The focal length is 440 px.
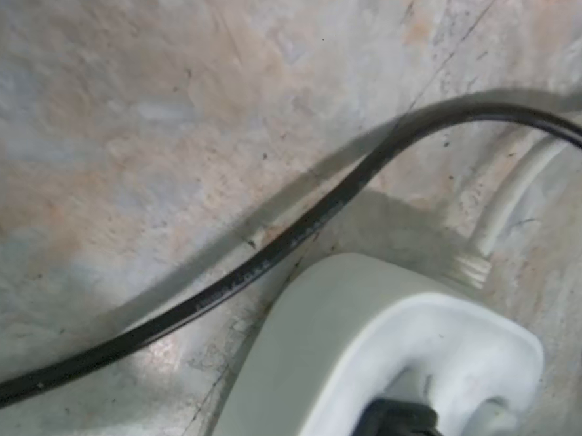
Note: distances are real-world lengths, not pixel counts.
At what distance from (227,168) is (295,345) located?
0.042 meters

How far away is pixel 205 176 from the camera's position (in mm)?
97

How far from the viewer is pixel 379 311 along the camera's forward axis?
10.1 cm

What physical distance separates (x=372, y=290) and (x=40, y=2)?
86 mm

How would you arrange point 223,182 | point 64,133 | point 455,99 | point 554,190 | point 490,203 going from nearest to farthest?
1. point 64,133
2. point 223,182
3. point 455,99
4. point 490,203
5. point 554,190

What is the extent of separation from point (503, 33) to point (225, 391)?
4.76 inches

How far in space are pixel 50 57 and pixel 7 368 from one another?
0.059 metres

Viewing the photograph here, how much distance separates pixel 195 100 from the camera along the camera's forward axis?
0.092m

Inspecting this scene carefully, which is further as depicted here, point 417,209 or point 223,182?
point 417,209

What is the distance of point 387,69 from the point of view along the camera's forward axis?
0.394ft

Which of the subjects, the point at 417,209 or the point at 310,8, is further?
the point at 417,209

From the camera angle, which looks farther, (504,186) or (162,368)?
(504,186)

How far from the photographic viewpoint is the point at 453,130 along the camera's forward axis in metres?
0.142

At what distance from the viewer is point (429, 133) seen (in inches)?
5.26

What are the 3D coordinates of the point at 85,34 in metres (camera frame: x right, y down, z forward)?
(-0.037, -0.030, 0.076)

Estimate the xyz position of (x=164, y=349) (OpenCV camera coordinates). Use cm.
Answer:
(-3.1, 3.0, 10.2)

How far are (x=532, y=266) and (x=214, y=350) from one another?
0.137m

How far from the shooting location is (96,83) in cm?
7.9

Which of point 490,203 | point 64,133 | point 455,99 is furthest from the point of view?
point 490,203

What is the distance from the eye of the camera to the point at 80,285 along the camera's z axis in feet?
0.281

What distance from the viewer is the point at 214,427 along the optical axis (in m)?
0.119

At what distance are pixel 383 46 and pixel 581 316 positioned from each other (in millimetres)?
179

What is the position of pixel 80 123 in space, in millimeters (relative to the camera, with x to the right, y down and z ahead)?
(-40, -17, 79)
